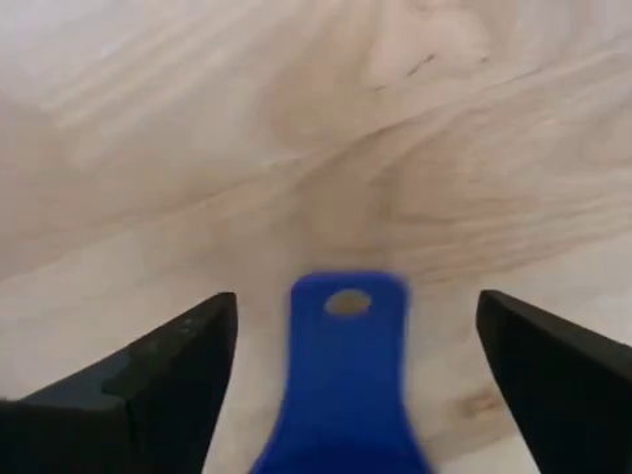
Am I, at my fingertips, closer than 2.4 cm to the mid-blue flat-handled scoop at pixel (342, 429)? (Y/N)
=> N.
